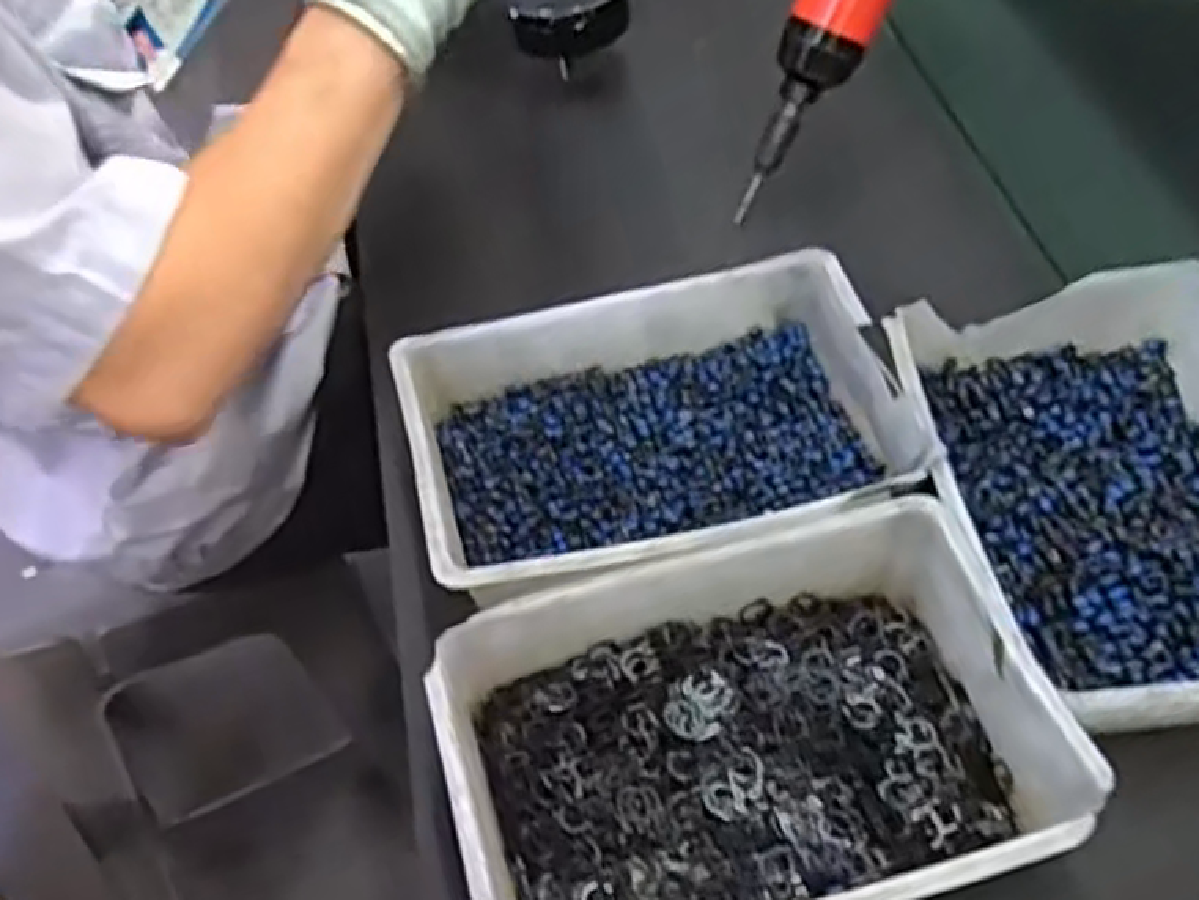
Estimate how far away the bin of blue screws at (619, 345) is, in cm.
47.6
